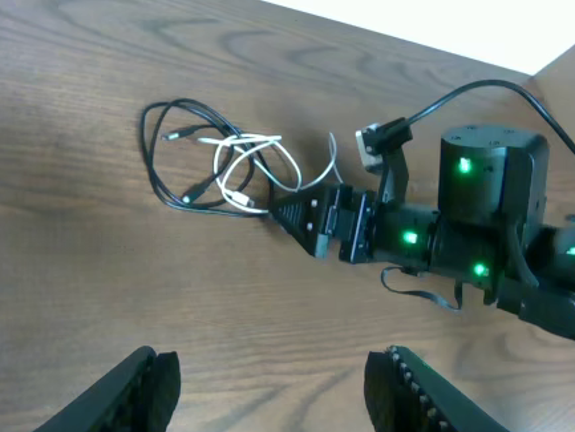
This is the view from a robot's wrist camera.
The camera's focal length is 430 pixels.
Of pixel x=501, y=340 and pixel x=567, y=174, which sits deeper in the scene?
Out of pixel x=501, y=340 and pixel x=567, y=174, the one further from the camera is pixel x=567, y=174.
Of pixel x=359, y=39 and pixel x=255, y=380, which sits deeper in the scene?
Out of pixel x=359, y=39 and pixel x=255, y=380, the one further from the camera is pixel x=359, y=39.
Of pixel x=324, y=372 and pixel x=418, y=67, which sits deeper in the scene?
Out of pixel x=324, y=372 and pixel x=418, y=67, the one further from the camera is pixel x=418, y=67.
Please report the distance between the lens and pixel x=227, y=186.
Relative to the camera, pixel x=227, y=186 sits at a depth of 47.3 centimeters.
